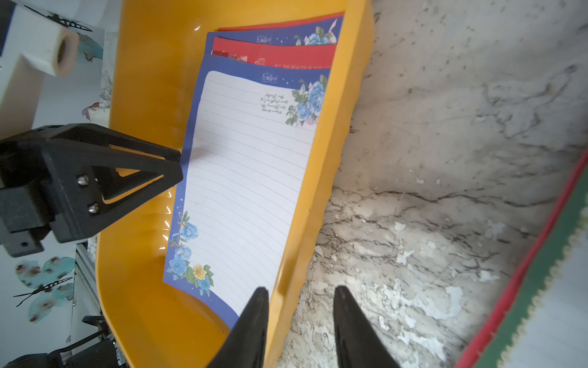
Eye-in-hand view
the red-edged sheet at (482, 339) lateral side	right
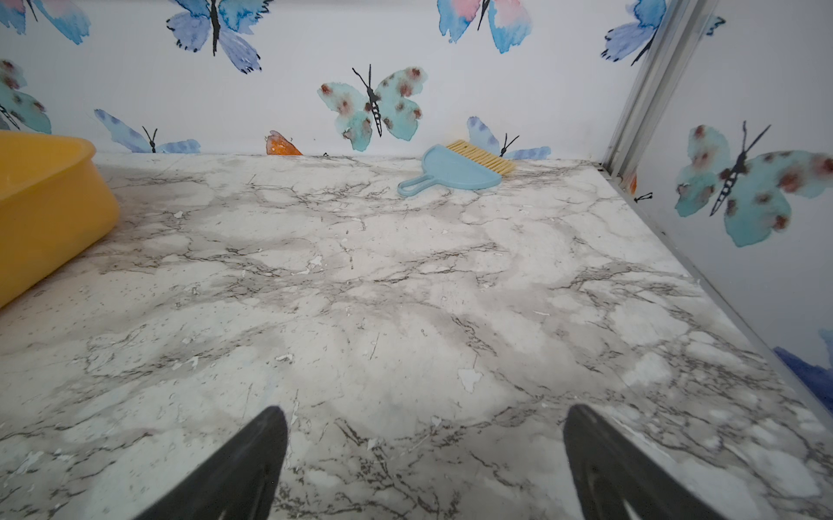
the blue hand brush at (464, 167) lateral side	right
